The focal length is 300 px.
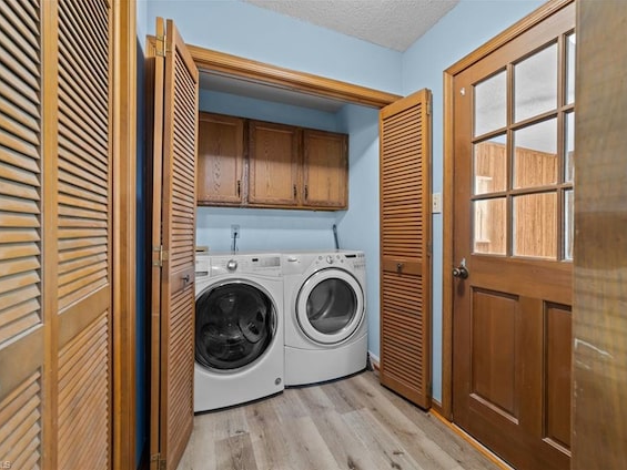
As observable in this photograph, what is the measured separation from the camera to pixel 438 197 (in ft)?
5.82

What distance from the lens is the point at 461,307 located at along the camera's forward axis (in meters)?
1.65

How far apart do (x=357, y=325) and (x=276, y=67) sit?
1.82 m

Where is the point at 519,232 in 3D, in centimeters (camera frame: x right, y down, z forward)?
(94, -1, 136)

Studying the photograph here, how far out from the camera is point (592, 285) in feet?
1.35

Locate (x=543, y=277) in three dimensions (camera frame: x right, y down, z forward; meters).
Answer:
(0.96, 0.18, 1.25)

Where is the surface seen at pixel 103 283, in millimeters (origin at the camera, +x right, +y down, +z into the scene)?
(-692, 160, 1014)

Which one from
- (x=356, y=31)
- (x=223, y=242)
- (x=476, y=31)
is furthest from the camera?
(x=223, y=242)

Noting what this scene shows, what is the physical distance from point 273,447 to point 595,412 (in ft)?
4.98

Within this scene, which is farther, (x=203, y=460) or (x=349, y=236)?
(x=349, y=236)

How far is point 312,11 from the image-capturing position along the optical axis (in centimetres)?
173

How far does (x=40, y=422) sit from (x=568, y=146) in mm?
1805

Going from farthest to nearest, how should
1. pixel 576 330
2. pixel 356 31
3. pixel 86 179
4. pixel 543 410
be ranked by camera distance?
pixel 356 31, pixel 543 410, pixel 86 179, pixel 576 330

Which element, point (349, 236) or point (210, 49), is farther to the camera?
point (349, 236)

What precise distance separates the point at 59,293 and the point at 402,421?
1768 millimetres

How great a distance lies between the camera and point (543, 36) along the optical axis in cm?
126

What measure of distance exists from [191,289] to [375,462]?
1219mm

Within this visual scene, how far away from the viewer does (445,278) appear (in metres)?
1.73

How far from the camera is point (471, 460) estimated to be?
1425 millimetres

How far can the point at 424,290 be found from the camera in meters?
1.82

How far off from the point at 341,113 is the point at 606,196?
2.87 meters

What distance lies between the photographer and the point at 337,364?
2.21 meters

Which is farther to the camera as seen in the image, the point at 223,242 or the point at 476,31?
the point at 223,242
